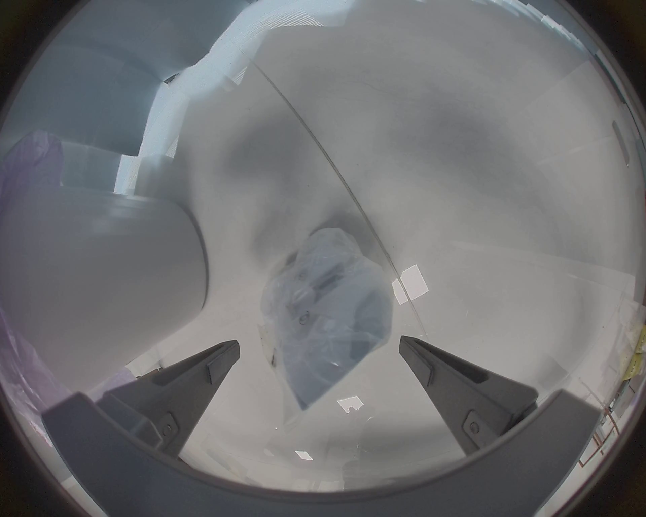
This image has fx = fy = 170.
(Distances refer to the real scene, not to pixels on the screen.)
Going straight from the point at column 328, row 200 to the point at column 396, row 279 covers 9.0cm.
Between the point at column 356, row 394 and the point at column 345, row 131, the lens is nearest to the point at column 345, row 131.
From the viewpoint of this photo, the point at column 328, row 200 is 14.7cm away.
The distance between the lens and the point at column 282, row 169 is 15.1cm.
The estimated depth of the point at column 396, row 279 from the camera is 14.4cm.
